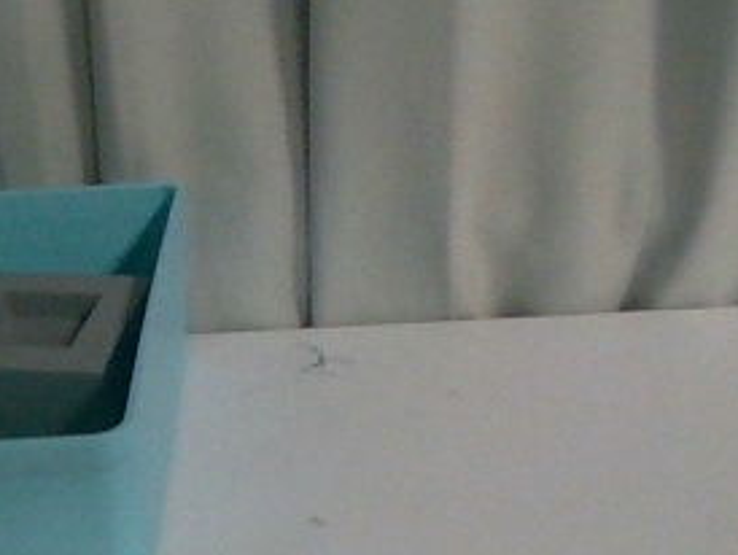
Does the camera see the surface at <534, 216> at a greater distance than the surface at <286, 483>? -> yes
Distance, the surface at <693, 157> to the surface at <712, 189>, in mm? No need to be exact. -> ~22 millimetres
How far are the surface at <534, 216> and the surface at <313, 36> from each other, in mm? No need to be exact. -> ~170 millimetres
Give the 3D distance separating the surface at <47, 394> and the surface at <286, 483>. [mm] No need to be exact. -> ~127 millimetres
